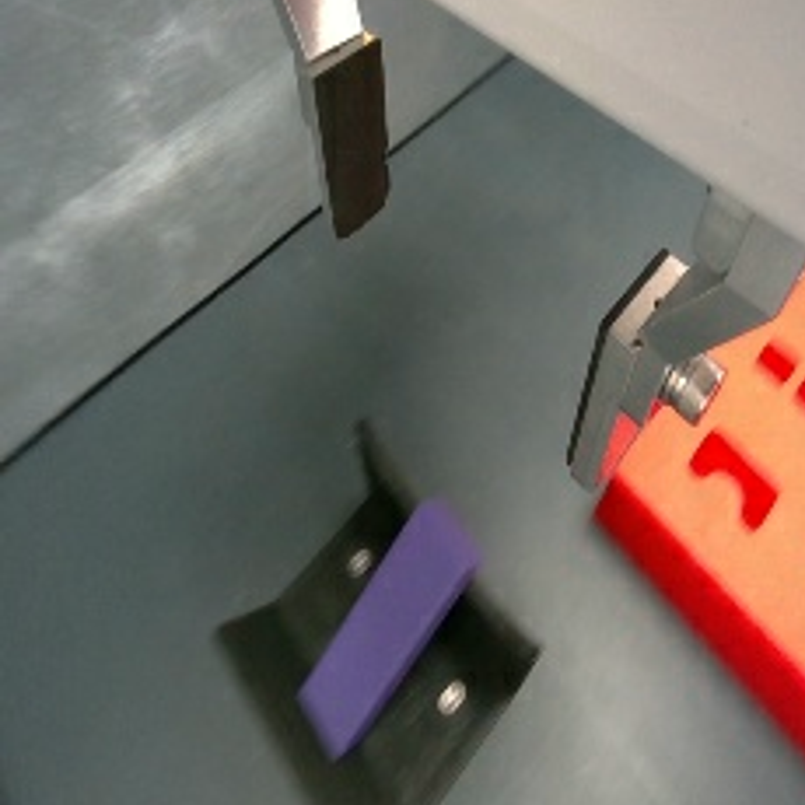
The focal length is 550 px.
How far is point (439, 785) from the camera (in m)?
0.275
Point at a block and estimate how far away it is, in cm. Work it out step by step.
Position in the image: (432, 561)
Endpoints: (353, 609), (417, 651)
Span in the image = sqrt((417 - 353)^2 + (651 - 609)^2) = 77 px
Physical span: about 3.6 cm
Depth = focal length * physical span / span in the image = 550 * 3.6 / 77 = 25.7 cm
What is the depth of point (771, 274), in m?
0.085
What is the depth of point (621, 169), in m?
0.445
